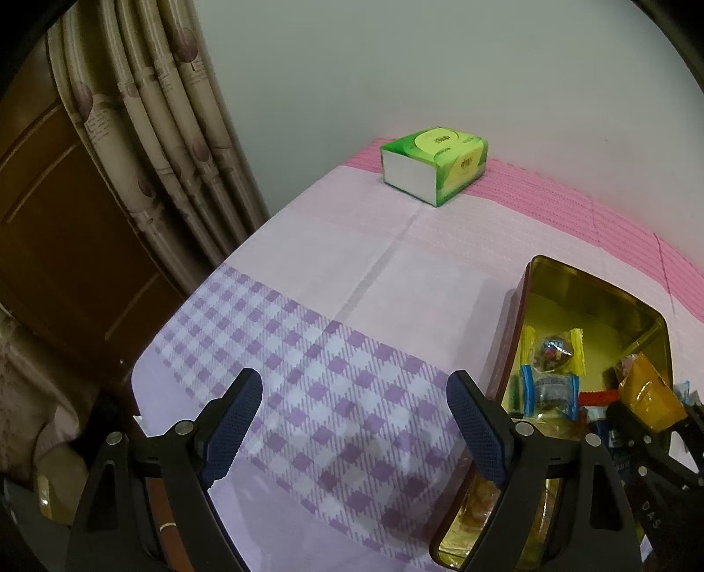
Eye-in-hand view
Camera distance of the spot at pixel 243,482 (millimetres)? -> Estimated at 157 millimetres.
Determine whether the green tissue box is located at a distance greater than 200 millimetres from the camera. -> yes
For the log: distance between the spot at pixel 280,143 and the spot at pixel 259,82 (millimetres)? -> roughly 194 millimetres
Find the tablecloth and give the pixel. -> 308,273
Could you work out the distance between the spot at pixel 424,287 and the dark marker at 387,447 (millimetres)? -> I can't spot any dark marker.
